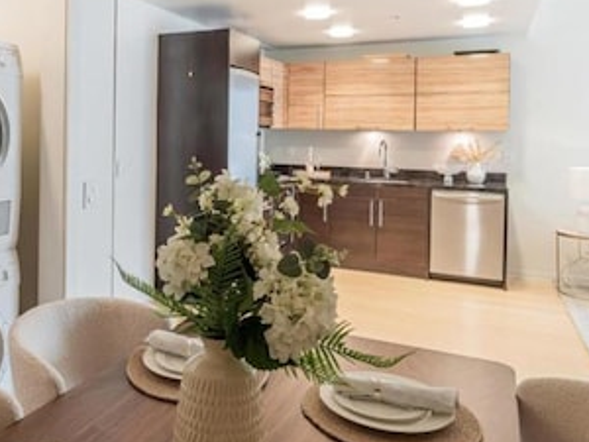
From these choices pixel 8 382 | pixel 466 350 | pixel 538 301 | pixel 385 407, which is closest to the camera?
pixel 385 407

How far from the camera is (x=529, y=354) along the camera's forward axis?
391 centimetres

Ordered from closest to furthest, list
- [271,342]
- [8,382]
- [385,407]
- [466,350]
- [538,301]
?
[271,342] < [385,407] < [8,382] < [466,350] < [538,301]

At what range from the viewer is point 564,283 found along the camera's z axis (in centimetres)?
567

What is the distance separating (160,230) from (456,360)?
9.73ft

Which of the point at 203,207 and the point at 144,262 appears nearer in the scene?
the point at 203,207

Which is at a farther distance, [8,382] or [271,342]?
[8,382]

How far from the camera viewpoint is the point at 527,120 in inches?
228

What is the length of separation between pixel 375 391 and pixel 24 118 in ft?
6.27

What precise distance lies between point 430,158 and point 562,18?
5.61ft

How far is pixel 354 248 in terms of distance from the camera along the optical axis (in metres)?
5.79

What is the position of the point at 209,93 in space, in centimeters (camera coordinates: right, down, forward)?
(-64, -95, 402)

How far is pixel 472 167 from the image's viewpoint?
18.8 feet

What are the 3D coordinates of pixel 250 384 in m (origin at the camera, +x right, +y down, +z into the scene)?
(-0.09, 0.28, 1.02)

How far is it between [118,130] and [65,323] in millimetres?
2287

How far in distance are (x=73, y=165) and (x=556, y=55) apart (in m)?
4.92

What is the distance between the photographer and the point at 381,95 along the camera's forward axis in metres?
5.72

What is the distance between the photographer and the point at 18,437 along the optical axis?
1.06 meters

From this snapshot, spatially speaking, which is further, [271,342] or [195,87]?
[195,87]

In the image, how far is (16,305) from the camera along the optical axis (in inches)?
88.1

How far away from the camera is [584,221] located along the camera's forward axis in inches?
212

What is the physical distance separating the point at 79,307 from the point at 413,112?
4.56m

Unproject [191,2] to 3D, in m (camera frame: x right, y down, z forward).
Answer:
(-0.77, -1.63, 3.95)
